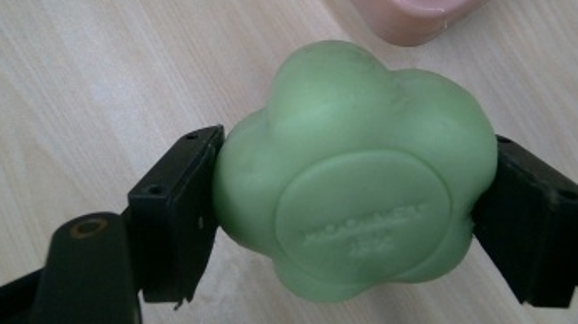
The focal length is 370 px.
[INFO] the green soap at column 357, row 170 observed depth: 6.9 cm
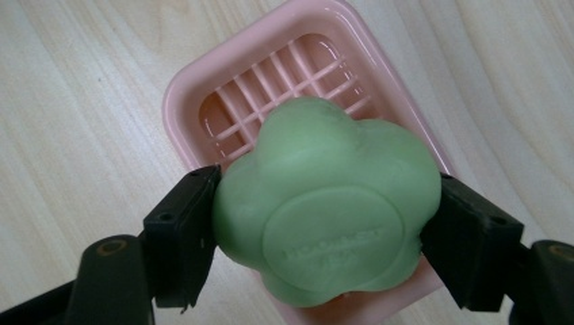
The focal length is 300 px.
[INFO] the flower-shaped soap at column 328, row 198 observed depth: 7.0 cm
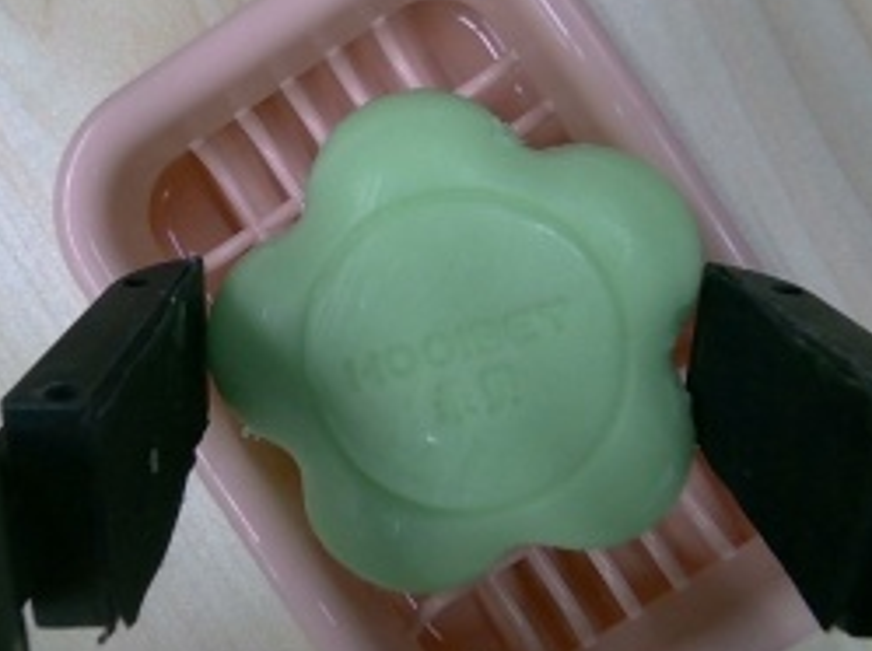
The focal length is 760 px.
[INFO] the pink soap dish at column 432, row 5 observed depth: 11.7 cm
